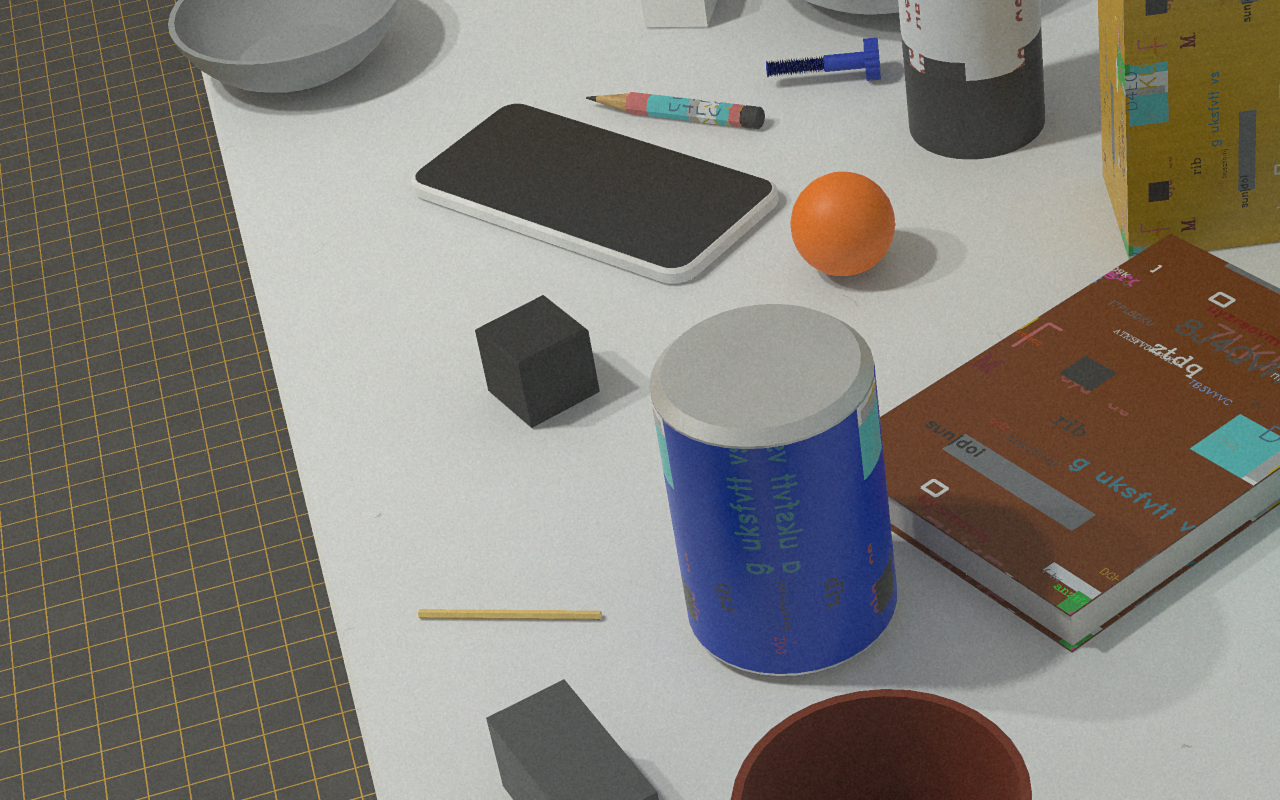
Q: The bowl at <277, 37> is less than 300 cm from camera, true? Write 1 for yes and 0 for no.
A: 1
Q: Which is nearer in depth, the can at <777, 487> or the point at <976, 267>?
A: the can at <777, 487>
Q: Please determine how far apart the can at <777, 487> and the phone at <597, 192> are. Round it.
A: 32 cm
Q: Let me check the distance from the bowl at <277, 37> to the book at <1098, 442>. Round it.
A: 53 cm
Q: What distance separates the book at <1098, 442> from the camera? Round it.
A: 91 cm
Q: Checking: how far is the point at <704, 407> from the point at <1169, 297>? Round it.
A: 25 cm
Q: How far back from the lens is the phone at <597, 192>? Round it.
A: 111 cm
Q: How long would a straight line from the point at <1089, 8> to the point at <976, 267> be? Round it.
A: 21 cm
